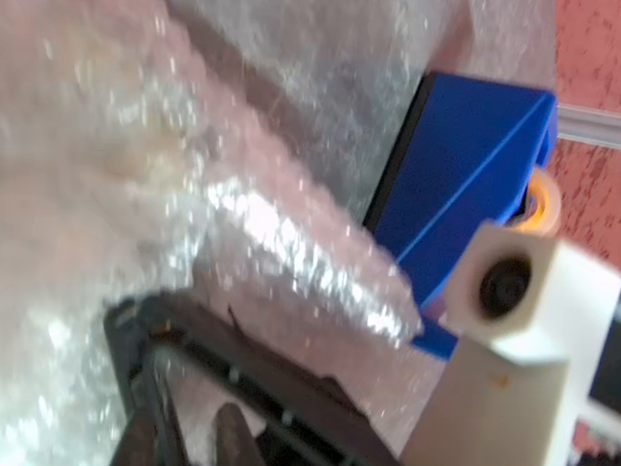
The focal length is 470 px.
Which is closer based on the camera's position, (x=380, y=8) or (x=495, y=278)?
(x=495, y=278)

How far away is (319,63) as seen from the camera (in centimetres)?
20.1

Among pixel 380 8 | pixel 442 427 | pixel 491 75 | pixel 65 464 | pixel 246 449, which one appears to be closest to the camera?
pixel 246 449

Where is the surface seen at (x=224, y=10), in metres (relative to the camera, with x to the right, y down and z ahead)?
(-0.027, -0.067, 0.141)

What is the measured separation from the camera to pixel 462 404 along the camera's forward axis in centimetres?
16.6

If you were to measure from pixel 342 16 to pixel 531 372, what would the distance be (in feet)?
0.46

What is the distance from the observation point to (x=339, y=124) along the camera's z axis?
236 mm

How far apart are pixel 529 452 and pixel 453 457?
0.02 meters

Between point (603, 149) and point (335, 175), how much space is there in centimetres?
70.9

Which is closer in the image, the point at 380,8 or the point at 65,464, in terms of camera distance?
the point at 65,464

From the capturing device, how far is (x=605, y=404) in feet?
0.51

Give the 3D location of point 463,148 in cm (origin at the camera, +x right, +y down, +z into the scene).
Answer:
(8.1, -4.6, 29.0)

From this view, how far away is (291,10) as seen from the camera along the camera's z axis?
17.3 centimetres

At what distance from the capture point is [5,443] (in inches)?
4.71

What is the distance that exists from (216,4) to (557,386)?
0.443 ft

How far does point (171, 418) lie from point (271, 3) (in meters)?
0.13

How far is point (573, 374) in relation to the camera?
0.484 feet

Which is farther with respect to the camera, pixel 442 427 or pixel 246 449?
pixel 442 427

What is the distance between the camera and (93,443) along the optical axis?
14.8 centimetres

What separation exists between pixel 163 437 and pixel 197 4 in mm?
109

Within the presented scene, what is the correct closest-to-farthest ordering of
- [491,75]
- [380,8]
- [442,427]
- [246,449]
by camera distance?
1. [246,449]
2. [442,427]
3. [380,8]
4. [491,75]

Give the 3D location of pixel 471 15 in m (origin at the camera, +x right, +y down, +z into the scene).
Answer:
(0.109, -0.144, 0.352)

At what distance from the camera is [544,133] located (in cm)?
28.4
